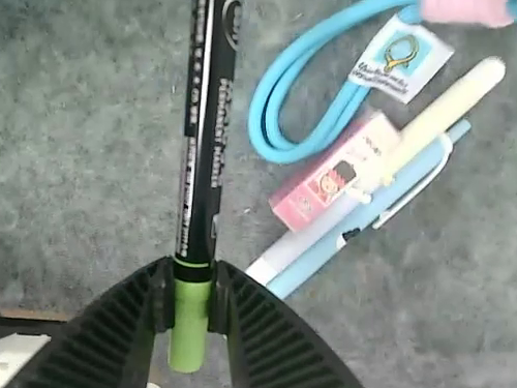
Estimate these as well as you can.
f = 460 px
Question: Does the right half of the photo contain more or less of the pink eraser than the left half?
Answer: More

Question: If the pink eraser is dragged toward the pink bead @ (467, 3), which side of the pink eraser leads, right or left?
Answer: Right

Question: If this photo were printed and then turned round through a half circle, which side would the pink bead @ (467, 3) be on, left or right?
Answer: Left

